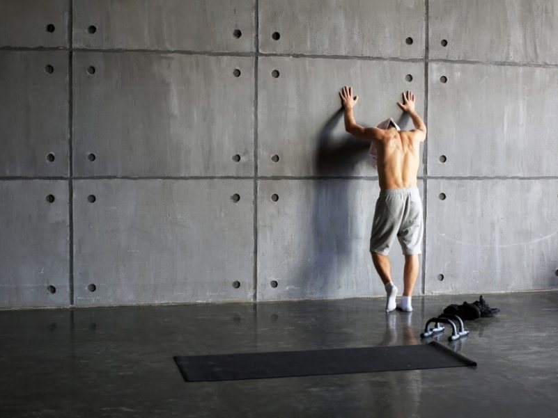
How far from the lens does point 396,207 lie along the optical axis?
22.9 ft

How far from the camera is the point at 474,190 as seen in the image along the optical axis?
7.78 metres

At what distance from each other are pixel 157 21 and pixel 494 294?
14.5 feet

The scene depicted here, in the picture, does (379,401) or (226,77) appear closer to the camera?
(379,401)

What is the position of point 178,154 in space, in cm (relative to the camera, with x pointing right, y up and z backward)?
(-96, 53, -703)

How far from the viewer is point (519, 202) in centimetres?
792

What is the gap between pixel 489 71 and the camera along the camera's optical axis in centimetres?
775

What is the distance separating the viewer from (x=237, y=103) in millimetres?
7135

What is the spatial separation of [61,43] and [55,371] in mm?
3309

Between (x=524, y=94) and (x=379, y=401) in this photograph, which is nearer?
(x=379, y=401)

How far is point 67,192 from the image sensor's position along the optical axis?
270 inches

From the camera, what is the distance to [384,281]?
700cm

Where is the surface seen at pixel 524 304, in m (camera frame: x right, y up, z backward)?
(2.39, -0.94, -7.24)

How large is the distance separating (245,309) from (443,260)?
2227 millimetres

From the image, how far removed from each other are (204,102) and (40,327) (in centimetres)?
257

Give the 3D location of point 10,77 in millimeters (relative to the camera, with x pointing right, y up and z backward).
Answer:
(-2445, 1197, -6676)

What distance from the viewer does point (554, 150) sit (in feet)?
26.3

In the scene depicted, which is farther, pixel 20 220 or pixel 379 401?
pixel 20 220

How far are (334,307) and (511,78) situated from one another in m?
3.11

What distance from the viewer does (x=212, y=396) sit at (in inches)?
170

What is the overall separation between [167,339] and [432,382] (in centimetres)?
214
